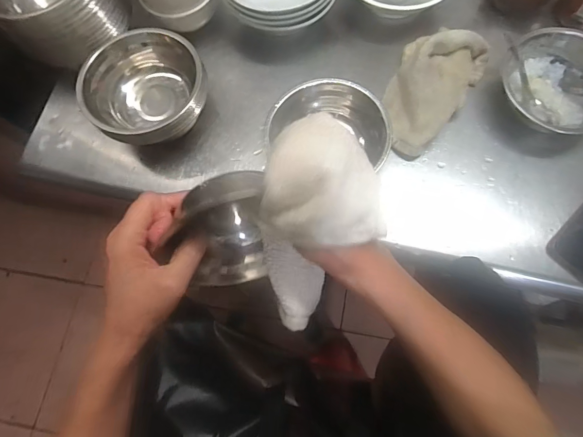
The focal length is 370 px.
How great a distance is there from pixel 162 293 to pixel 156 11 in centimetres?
42.3

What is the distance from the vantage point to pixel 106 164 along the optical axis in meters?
0.517

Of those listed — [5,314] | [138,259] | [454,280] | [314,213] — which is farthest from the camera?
[5,314]

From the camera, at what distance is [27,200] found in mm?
1249

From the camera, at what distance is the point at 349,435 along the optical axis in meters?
0.445

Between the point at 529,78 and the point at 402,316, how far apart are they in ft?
1.294

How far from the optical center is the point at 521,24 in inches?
21.39

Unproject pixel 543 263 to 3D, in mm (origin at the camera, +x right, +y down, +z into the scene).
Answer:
(305, 55, 424)

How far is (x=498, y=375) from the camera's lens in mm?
286

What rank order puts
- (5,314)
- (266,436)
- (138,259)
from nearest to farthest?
(138,259) → (266,436) → (5,314)

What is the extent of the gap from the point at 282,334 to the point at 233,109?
604mm

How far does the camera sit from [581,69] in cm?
47.1

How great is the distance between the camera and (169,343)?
57.0 centimetres

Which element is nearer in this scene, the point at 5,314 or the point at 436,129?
the point at 436,129

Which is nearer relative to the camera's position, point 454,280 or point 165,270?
point 165,270

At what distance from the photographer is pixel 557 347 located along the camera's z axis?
32.62 inches

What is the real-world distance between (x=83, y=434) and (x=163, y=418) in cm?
23.1

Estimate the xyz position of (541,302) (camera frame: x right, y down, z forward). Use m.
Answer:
(0.628, 0.211, 0.881)

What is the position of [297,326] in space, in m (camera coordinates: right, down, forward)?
(0.006, 0.101, 0.346)

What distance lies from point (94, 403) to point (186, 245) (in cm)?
13.7

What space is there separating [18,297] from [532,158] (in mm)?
1481

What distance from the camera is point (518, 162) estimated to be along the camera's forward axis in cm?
46.1

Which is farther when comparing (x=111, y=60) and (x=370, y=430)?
(x=111, y=60)
